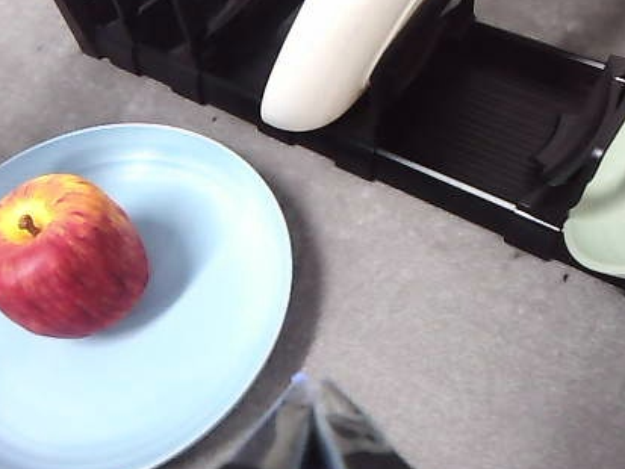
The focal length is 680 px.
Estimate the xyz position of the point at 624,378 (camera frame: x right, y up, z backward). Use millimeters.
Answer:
(135, -63, -295)

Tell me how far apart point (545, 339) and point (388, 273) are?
0.080 metres

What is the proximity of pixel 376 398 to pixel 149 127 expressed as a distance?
192mm

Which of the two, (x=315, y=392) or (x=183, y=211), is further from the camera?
(x=183, y=211)

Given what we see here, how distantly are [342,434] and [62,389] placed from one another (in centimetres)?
25.5

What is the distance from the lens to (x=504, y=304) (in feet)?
1.053

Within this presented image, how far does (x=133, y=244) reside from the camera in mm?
319

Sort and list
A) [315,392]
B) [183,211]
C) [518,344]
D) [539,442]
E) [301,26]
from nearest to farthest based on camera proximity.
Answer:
[315,392] → [301,26] → [539,442] → [518,344] → [183,211]

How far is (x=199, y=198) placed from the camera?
1.214ft

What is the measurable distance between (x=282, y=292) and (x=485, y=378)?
0.328 feet

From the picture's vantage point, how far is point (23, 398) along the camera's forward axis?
1.059 ft

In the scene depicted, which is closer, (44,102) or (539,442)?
(539,442)

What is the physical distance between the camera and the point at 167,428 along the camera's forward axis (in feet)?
0.998

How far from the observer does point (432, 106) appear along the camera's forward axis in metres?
0.384

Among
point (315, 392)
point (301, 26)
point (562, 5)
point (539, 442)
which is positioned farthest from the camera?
point (562, 5)

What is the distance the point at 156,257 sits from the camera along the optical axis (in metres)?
0.358

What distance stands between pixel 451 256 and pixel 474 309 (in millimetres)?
31

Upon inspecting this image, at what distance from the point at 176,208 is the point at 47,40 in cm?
17.9

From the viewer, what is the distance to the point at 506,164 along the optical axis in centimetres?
35.8

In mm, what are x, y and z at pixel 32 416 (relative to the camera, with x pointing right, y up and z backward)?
(-131, -86, -317)

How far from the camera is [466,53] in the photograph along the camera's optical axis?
395 millimetres

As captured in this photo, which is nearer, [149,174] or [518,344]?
[518,344]

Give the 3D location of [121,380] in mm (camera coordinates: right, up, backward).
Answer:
(-90, -69, -321)
